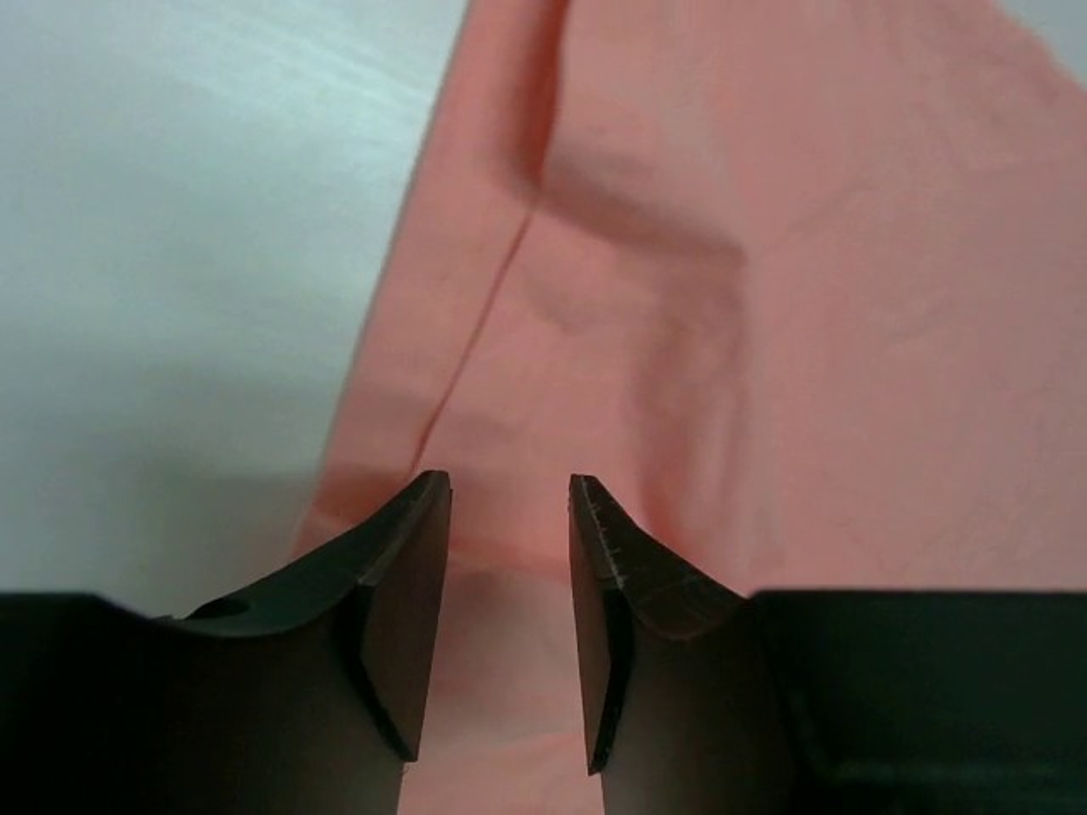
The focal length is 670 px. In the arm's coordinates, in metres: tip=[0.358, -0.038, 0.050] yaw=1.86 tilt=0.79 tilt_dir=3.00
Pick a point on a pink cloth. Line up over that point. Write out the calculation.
Pink cloth: pixel (741, 258)
Spot straight below the gripper: (454, 449)
Offset right in the image ≈ 0.092 m
Offset up in the image ≈ 0.053 m
Image right, in the arm's axes = (cos(yaw), sin(yaw)) = (cos(1.86), sin(1.86)) = (-0.285, 0.958)
Image up, in the arm's axes = (-sin(yaw), cos(yaw)) = (-0.958, -0.285)
Move = offset right × image right + offset up × image up = 0.092 × (-0.285, 0.958) + 0.053 × (-0.958, -0.285) = (-0.077, 0.073) m
New position = tip + move = (0.358, -0.038) + (-0.077, 0.073) = (0.281, 0.035) m
Length of the move = √((-0.077)² + 0.073²) = 0.106 m
Lined up before the move (within 0.02 m)? 0.106 ≥ 0.02, so no
